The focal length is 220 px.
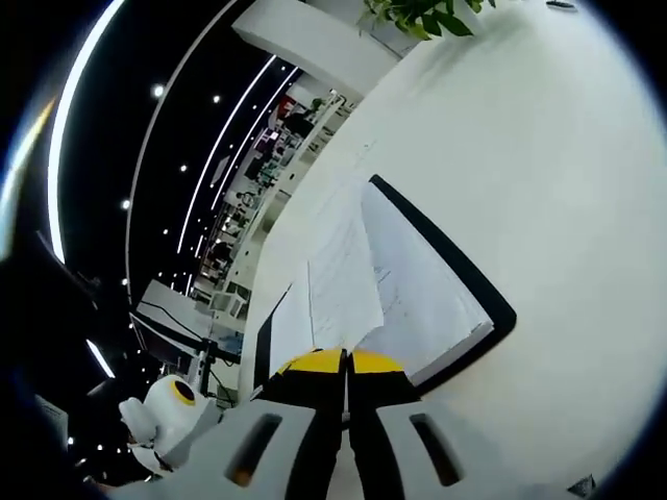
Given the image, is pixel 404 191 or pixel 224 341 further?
pixel 224 341

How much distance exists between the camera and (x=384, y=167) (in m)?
0.347

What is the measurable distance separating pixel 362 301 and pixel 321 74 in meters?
2.946

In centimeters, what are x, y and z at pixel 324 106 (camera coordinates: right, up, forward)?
(-40.3, 347.7, 428.8)

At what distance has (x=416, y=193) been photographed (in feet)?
0.806

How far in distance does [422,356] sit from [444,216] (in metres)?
0.130

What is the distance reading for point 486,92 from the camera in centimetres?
19.1

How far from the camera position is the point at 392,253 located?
0.220 meters

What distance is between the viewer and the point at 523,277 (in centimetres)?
10.8

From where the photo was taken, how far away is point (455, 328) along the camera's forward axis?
12.4cm

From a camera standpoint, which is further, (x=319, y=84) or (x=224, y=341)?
(x=319, y=84)

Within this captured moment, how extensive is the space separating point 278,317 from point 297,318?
11.7cm

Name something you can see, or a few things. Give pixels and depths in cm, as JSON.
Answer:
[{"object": "folder", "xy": [417, 293], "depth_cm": 16.9}]

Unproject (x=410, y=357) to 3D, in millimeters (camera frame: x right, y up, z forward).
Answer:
(50, -75, 144)

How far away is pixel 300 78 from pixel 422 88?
6.946m

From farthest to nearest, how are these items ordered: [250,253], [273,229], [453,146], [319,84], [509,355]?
[319,84], [250,253], [273,229], [453,146], [509,355]

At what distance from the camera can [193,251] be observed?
5.171 meters

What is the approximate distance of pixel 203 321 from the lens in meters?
3.879
